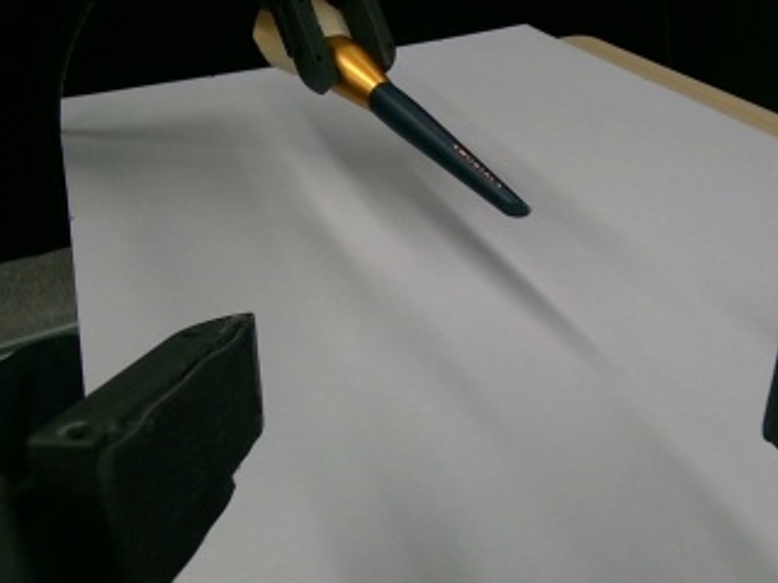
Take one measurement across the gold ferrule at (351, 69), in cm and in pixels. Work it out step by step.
Real size ≈ 2.4 cm
Edges: (333, 88), (368, 53)
Size in pixels = √((368 − 333)² + (88 − 53)²) = 49 px
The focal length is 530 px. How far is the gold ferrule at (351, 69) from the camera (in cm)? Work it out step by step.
Distance from the camera = focal length × real size ÷ size in pixels = 530 × 2.4 ÷ 49 = 26.0 cm
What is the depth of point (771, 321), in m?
0.273
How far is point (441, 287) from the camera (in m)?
0.290
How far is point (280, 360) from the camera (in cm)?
25.2
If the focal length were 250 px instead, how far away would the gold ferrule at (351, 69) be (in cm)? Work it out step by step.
Distance from the camera = focal length × real size ÷ size in pixels = 250 × 2.4 ÷ 49 = 12.2 cm
